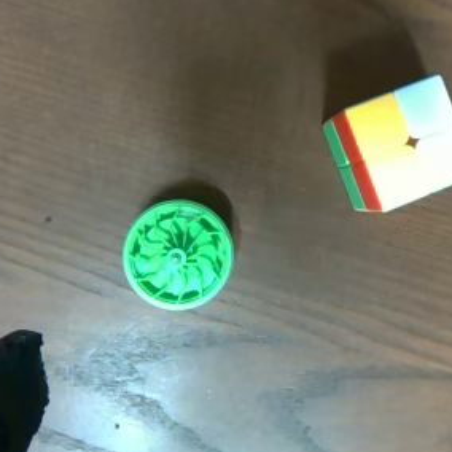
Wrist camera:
From the camera's view, does putting your hand on the left side of the multicoloured cube at (395, 137) and pushing move the multicoloured cube at (395, 137) toward the green round toy?
=> no
If the arm on the image's left takes whichever of the two is further left, which does it take, the green round toy or the multicoloured cube at (395, 137)?
=> the green round toy
A scanner reads this picture one horizontal line at a time, beginning with the top line. Which of the multicoloured cube at (395, 137) or the green round toy does it reach first?
=> the multicoloured cube
